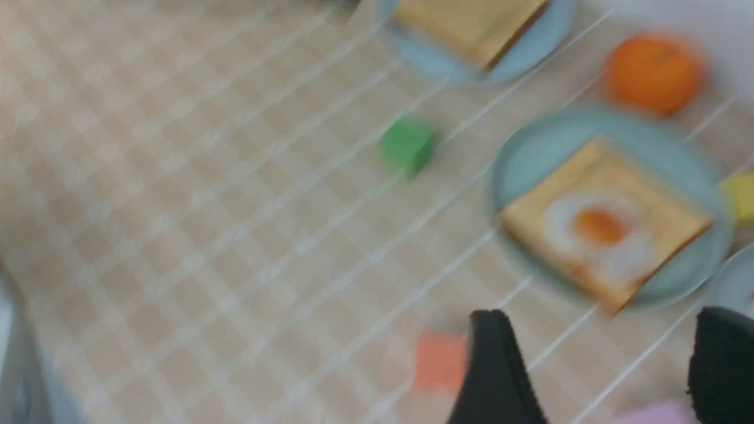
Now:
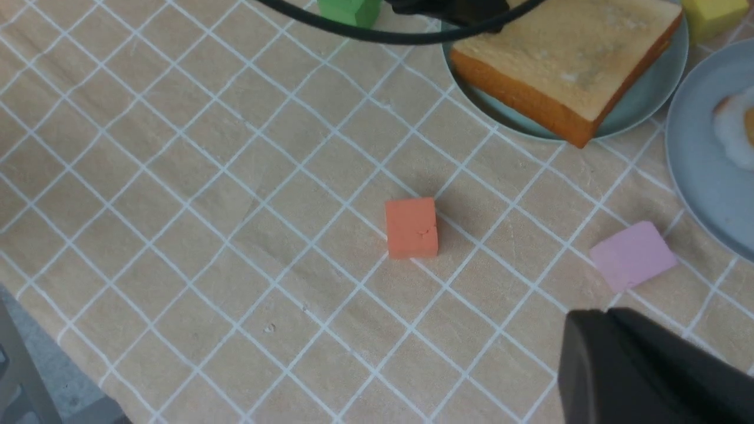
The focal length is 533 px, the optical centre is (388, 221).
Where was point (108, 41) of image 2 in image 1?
[189, 137]
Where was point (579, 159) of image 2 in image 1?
[612, 322]
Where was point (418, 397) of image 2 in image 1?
out of view
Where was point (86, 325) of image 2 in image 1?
[115, 406]
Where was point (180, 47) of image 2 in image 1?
[252, 153]
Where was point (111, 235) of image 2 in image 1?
[156, 322]
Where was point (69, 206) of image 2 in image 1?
[123, 286]
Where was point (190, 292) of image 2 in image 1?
[218, 392]
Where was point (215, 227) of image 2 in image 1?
[253, 330]
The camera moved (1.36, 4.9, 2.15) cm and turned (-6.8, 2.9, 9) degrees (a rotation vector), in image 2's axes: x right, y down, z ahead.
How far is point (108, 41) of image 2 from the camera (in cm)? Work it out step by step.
Match in image 1: (189, 137)
Lens distortion: small
With the camera's turn undone = (189, 137) rotated by (6.8, -2.9, -9) degrees = (136, 105)
Shift in y = 105 - 41 = 64 px
Pixels from centre = 105 - 221 = -116 px
Depth = (focal length * move down - pixels from centre * move ahead) / shift = (533 * 4.9 - (-116) * 2.15) / 64 = (2611.7 - (-249.4)) / 64 = 2861.1 / 64 = 44.7 cm
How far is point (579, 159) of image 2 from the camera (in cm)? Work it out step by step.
Match in image 1: (612, 322)
Lens distortion: small
With the camera's turn undone = (612, 322) rotated by (6.8, -2.9, -9) degrees = (586, 224)
Shift in y = 224 - 159 = 65 px
Pixels from centre = 224 - 221 = 3 px
Depth = (focal length * move down - pixels from centre * move ahead) / shift = (533 * 4.9 - 3 * 2.15) / 65 = (2611.7 - 6.45) / 65 = 2605.25 / 65 = 40.1 cm
